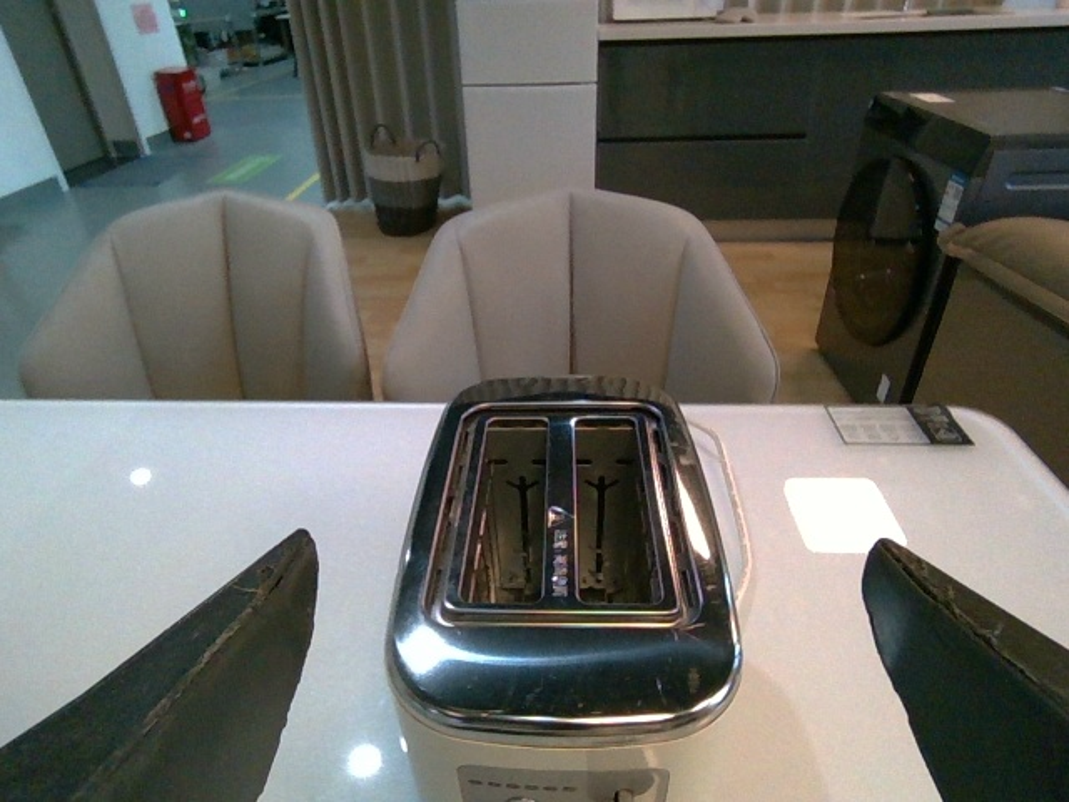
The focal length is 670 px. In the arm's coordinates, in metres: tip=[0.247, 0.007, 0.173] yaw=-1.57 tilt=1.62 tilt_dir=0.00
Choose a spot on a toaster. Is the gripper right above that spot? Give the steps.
Toaster: pixel (565, 650)
Going straight down, the gripper lands: below the image
Offset right in the image ≈ 0.000 m
Offset up in the image ≈ 0.113 m
Image right, in the arm's axes = (cos(yaw), sin(yaw)) = (cos(-1.57), sin(-1.57)) = (0.001, -1.000)
Image up, in the arm's axes = (-sin(yaw), cos(yaw)) = (1.000, 0.001)
Move = offset right × image right + offset up × image up = 0.000 × (0.001, -1.000) + 0.113 × (1.000, 0.001) = (0.113, 0.000) m
Target = tip + move = (0.247, 0.007) + (0.113, 0.000) = (0.360, 0.007) m
Distance to move = √(0.113² + 0.000²) = 0.113 m
Lined up (within 0.02 m)? 0.113 ≥ 0.02, so no
